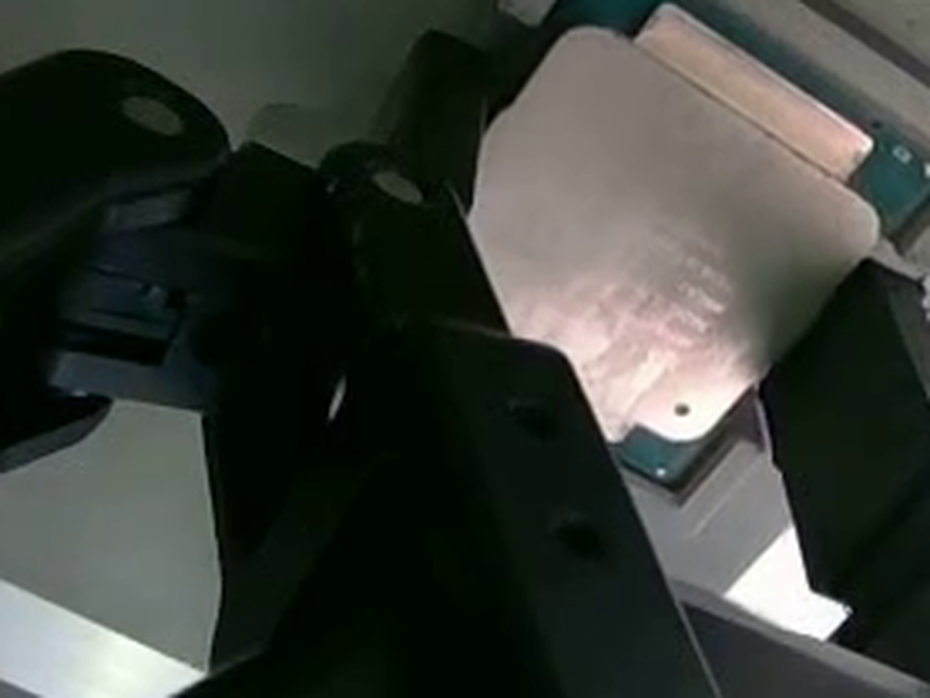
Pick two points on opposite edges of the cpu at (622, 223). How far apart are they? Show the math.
Real span: about 4.3 cm
Opposite edges: (500, 117), (776, 357)
Apparent span = sqrt((776 - 500)^2 + (357 - 117)^2) = 366 px
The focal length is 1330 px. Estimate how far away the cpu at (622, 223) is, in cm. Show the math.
Depth = focal length * real span / apparent span = 1330 * 4.3 / 366 = 15.6 cm
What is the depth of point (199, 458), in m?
0.181
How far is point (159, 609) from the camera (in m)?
0.195
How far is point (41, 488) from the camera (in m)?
0.184
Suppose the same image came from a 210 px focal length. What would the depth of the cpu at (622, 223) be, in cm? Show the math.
Depth = focal length * real span / apparent span = 210 * 4.3 / 366 = 2.5 cm
